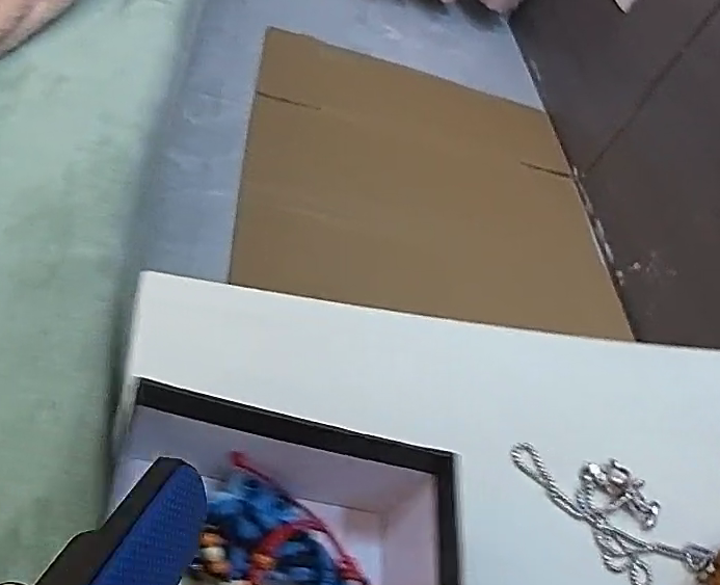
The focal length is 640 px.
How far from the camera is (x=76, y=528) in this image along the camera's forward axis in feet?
0.66

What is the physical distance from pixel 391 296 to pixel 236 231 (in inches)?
9.48

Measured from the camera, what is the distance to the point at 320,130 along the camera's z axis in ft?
3.57

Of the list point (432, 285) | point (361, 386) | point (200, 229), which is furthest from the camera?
point (432, 285)

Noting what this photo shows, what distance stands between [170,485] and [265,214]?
85.0 cm

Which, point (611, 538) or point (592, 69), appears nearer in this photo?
point (611, 538)

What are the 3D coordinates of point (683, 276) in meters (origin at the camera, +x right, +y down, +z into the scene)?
(0.524, -0.024, 0.950)

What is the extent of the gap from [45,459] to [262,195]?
2.541 ft

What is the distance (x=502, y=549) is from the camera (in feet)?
0.82

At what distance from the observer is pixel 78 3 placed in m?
0.37

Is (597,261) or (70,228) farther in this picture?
(597,261)

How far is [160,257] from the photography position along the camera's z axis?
0.82 m

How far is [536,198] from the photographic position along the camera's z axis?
46.76 inches

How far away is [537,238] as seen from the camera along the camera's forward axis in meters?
1.12

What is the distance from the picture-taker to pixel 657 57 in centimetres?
106.8

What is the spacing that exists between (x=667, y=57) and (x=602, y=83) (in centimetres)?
19.6

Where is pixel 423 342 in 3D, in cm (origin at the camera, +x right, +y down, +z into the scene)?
(3.0, 2.4, 30.2)

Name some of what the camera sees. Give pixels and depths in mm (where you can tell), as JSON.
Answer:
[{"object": "silver chain", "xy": [601, 511]}, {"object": "smooth white table", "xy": [569, 386], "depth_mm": 318}]
